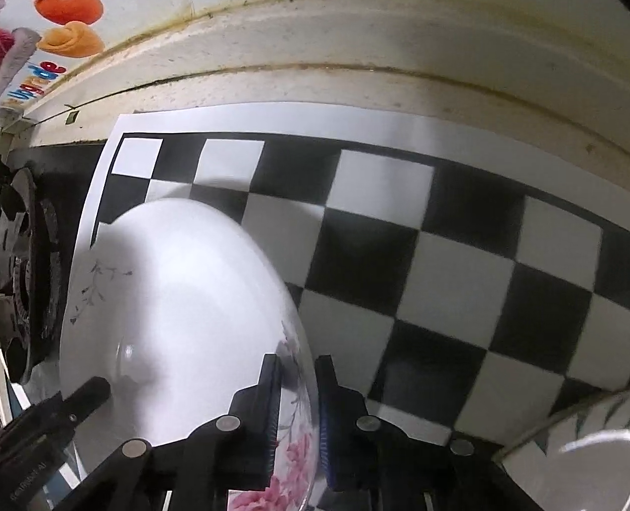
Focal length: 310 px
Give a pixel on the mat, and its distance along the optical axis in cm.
(447,271), 13 centimetres
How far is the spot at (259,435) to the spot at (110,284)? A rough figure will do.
17 centimetres
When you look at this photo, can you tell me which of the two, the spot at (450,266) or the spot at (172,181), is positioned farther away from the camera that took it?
the spot at (172,181)
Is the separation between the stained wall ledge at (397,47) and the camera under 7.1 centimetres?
nope
